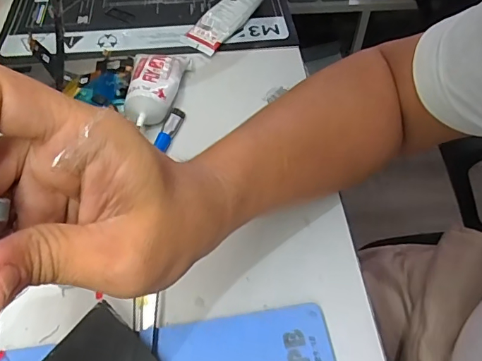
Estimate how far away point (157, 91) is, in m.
0.422
